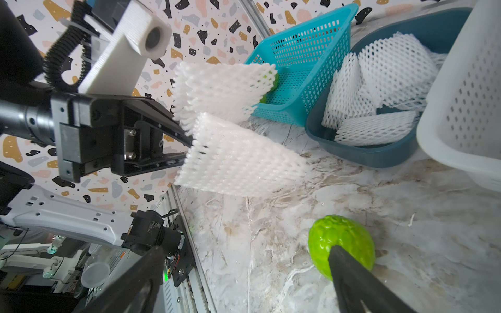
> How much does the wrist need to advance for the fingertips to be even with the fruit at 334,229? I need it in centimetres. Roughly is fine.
Still 9 centimetres.
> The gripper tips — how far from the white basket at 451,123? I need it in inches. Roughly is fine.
Roughly 9 inches.
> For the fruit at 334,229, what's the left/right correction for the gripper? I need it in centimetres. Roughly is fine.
It's 10 centimetres to the right.
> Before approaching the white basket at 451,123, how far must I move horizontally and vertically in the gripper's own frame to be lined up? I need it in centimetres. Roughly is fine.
Move 20 centimetres to the right and 4 centimetres up.
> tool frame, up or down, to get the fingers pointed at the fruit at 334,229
To aim directly at the fruit at 334,229, the end effector must shift, in its own frame, down.
